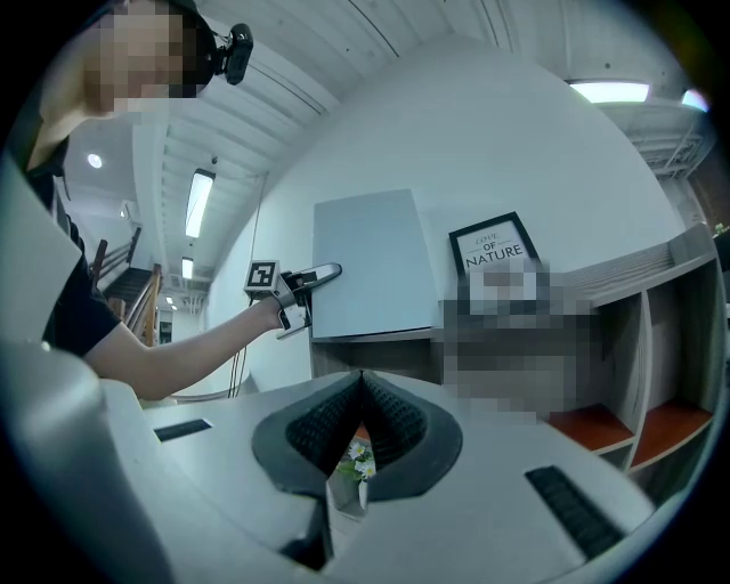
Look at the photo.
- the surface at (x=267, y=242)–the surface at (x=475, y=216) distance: 1.167 metres
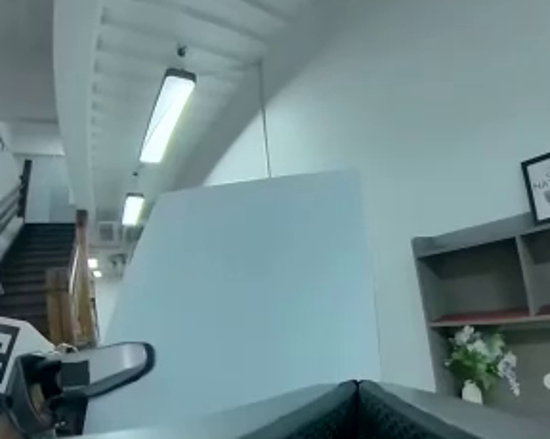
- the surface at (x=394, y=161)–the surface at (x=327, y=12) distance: 1.020 metres
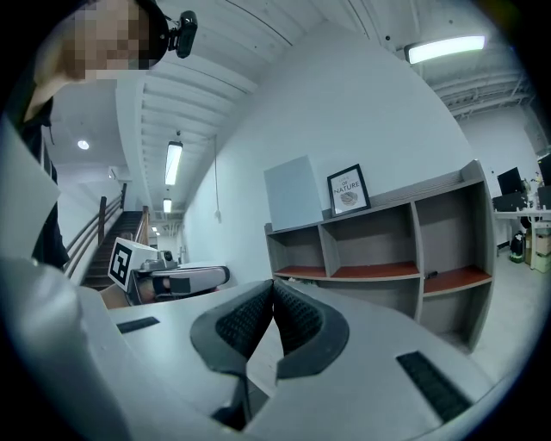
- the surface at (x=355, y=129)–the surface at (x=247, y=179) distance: 0.848 metres
